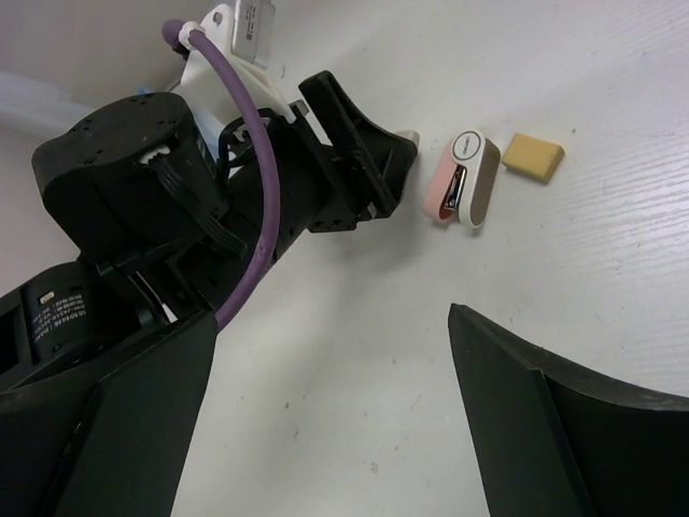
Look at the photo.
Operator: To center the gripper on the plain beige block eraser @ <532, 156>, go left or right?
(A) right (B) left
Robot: (A) right
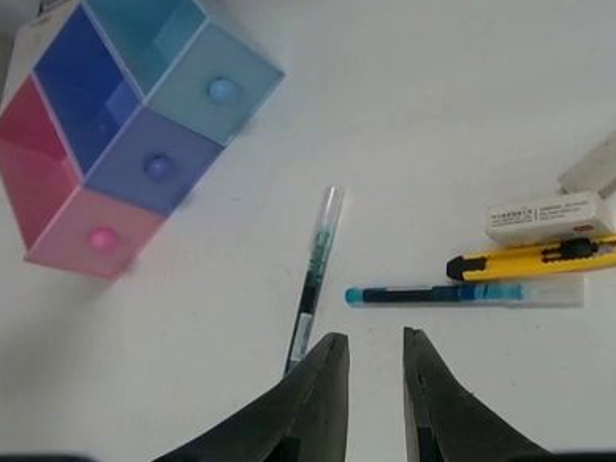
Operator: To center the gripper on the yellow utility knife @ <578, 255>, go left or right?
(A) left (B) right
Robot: (B) right
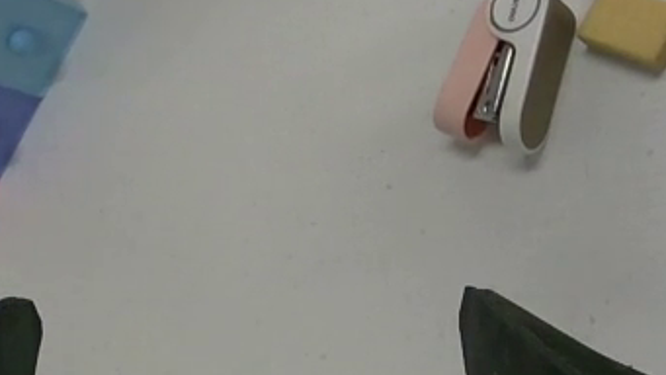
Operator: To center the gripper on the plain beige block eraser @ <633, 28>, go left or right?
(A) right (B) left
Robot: (A) right
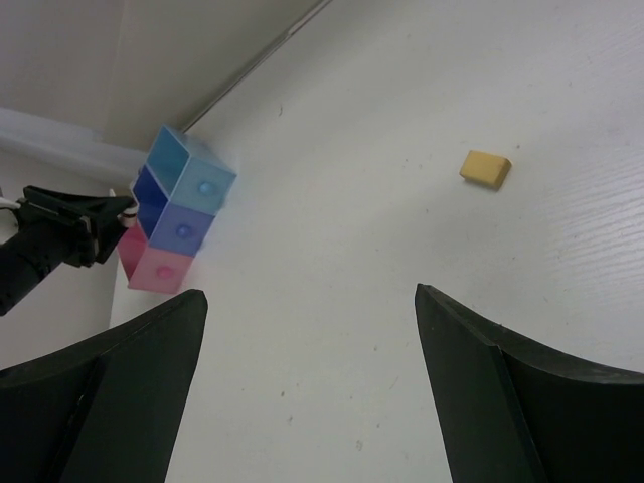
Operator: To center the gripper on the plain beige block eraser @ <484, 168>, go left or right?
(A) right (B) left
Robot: (A) right
